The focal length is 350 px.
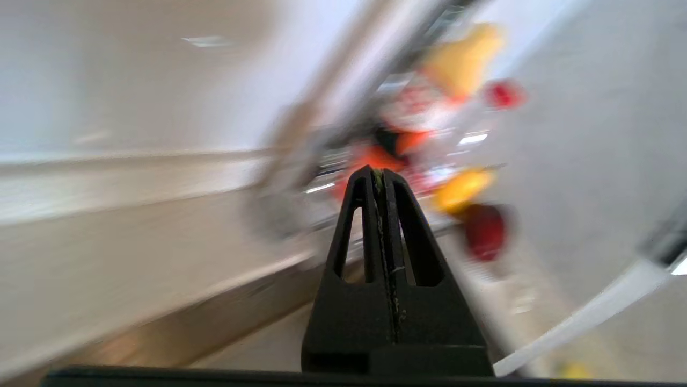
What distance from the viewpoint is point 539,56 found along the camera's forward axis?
0.497 meters

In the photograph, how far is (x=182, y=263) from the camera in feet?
0.891

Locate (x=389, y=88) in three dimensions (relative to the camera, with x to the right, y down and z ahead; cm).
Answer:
(3.9, -9.5, 31.0)

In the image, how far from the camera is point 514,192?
1.829ft

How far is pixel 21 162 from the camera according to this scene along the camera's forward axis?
173 millimetres

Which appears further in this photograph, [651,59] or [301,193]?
[651,59]

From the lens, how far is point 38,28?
0.138m

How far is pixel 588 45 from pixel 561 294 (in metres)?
0.366

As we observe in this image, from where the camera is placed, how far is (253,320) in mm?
313

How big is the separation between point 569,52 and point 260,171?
0.452 metres

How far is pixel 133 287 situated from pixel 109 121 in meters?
0.124

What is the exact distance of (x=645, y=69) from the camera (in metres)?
0.424

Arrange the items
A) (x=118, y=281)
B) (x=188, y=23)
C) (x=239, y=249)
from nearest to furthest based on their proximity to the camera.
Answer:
(x=188, y=23) < (x=118, y=281) < (x=239, y=249)

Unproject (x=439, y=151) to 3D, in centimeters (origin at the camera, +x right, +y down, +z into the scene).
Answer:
(10.6, -4.9, 39.2)

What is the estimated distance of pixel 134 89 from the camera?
7.16 inches

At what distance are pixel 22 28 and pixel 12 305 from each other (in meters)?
0.164

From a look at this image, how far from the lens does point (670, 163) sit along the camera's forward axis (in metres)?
0.428

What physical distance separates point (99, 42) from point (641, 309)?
0.659 metres

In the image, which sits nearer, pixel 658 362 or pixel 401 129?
pixel 401 129

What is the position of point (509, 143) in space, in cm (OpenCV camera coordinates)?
(26.1, -8.1, 54.9)

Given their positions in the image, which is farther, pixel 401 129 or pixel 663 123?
pixel 663 123

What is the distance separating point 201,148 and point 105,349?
145 mm

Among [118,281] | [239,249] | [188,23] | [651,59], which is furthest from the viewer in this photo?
[651,59]
